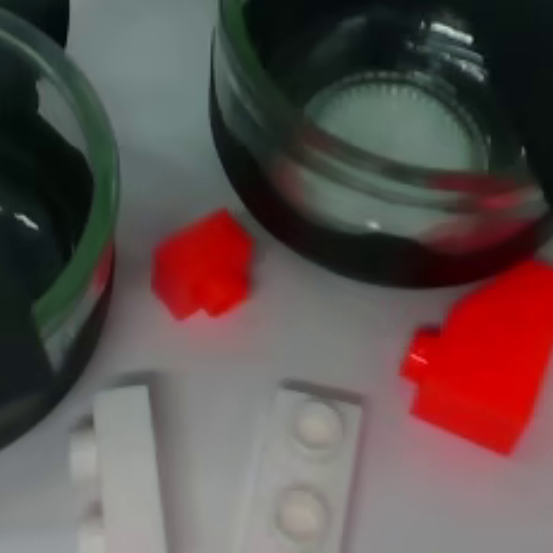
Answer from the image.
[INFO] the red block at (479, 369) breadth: 2 cm
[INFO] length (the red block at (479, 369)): 3 cm
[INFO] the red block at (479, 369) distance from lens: 25 cm
